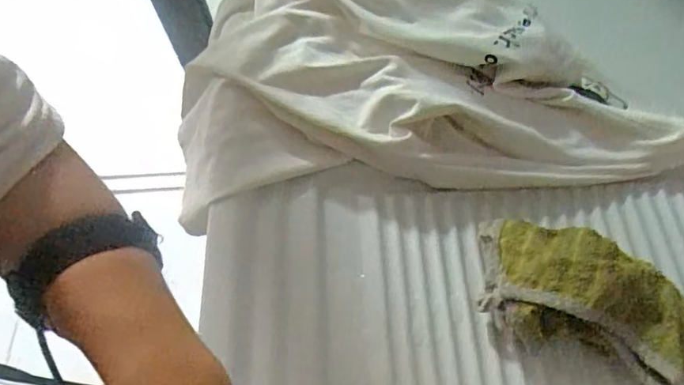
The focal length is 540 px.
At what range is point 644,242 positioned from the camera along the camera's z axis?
44.1 centimetres

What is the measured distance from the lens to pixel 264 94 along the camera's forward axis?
447 mm

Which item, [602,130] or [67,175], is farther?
[602,130]

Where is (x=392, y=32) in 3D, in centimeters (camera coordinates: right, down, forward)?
(4.4, -13.7, 45.4)

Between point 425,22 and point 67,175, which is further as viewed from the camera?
point 425,22

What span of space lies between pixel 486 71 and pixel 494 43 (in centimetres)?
2.5

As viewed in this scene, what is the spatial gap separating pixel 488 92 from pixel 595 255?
0.530ft

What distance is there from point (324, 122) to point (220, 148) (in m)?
0.08

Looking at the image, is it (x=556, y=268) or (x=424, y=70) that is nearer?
(x=556, y=268)

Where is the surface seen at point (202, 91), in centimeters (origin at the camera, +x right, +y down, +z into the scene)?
(-12.0, -8.9, 47.9)

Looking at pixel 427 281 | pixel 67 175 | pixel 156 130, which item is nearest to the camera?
pixel 67 175

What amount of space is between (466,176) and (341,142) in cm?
10.3

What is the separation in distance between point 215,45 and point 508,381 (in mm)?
363

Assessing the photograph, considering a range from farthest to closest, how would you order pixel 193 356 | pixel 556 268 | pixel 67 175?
pixel 556 268
pixel 67 175
pixel 193 356

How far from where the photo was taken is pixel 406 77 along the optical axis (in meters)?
0.43

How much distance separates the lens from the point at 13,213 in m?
0.28

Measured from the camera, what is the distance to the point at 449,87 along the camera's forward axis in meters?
0.43

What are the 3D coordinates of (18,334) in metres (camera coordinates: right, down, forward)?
(-0.295, 0.129, 0.532)

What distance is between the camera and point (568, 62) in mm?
437

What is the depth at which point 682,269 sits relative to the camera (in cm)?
44.7

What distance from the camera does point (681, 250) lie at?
0.44 meters

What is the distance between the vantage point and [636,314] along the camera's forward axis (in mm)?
343

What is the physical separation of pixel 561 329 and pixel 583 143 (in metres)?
0.16
